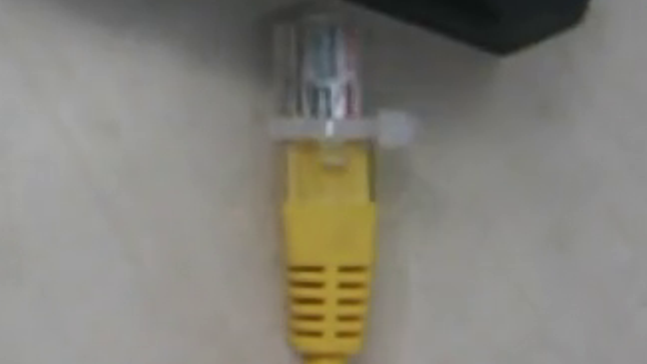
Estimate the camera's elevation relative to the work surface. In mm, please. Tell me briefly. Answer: The camera is at 130 mm.
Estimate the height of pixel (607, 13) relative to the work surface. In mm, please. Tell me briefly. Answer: It's 0 mm up.
